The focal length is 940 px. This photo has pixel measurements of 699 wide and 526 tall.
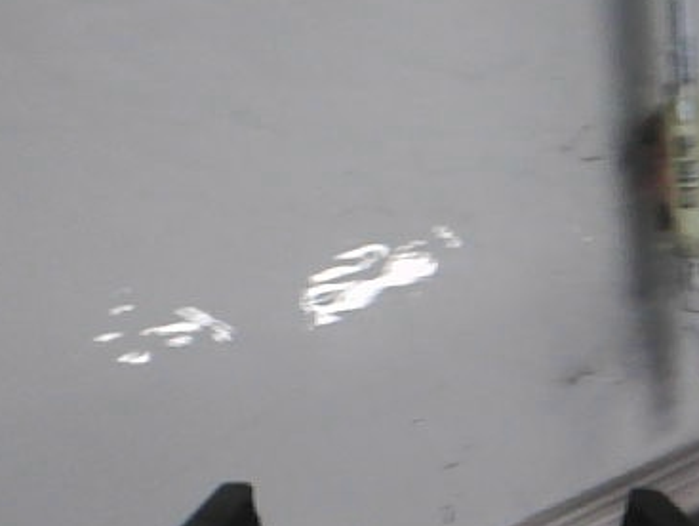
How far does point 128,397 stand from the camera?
20.7 centimetres

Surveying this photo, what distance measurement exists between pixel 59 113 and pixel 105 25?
21mm

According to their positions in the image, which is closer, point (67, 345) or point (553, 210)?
point (67, 345)

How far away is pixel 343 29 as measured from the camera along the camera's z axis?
22.0cm

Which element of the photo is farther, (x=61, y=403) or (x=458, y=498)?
(x=458, y=498)

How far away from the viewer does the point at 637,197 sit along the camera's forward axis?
24.7 centimetres

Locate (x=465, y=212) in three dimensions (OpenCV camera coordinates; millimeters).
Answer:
(29, -13, 231)

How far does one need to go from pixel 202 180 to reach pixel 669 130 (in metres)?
0.116

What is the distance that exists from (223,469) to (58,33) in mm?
99

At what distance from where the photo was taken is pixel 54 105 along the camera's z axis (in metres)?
0.201

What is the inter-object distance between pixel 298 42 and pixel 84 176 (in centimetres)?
5.5

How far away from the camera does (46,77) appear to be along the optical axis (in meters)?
0.201

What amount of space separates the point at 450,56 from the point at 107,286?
96 mm

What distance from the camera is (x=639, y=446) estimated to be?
0.248 metres

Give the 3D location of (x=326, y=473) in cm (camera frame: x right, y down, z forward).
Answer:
(-0.5, 4.9, 22.1)

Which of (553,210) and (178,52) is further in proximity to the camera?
(553,210)

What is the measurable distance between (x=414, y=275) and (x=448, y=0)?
6.7 centimetres

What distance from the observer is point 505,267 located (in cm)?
23.5

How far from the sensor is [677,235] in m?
0.239

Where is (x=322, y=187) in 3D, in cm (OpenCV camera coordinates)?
(-0.6, -1.7, 22.0)

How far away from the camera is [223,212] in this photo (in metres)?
0.213
